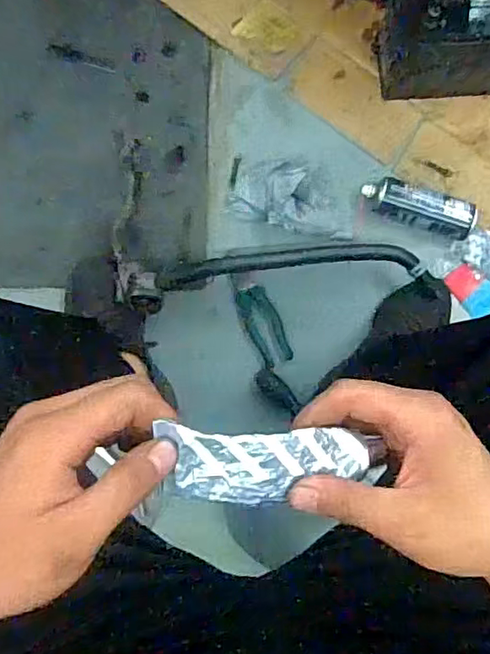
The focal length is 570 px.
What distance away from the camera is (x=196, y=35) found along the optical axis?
0.952 meters

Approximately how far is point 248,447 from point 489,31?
773mm

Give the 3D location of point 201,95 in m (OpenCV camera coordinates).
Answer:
(-0.071, -0.390, 0.943)

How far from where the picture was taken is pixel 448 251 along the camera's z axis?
2.935 ft

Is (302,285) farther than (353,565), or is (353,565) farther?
(302,285)

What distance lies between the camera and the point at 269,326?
0.904 meters

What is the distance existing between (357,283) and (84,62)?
0.585m

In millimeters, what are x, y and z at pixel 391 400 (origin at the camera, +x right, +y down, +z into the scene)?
(81, 40, 306)

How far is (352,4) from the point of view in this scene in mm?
956

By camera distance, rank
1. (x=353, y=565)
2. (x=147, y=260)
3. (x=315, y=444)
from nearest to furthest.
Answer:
(x=315, y=444), (x=353, y=565), (x=147, y=260)

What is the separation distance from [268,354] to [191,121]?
1.339ft

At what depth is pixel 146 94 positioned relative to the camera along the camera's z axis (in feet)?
3.070

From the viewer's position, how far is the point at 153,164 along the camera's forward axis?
0.921 metres

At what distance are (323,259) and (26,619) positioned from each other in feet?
2.084

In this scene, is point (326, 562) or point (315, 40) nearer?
point (326, 562)

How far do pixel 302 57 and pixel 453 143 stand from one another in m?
0.299

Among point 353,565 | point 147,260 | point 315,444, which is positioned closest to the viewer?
point 315,444

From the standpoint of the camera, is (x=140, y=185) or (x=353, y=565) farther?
(x=140, y=185)

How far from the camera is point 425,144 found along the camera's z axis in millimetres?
930

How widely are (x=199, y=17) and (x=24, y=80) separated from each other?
12.11 inches

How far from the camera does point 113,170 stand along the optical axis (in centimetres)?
91.6

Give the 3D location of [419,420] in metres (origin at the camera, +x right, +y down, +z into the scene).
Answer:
(0.094, 0.050, 0.299)

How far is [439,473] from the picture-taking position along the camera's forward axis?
0.294 meters
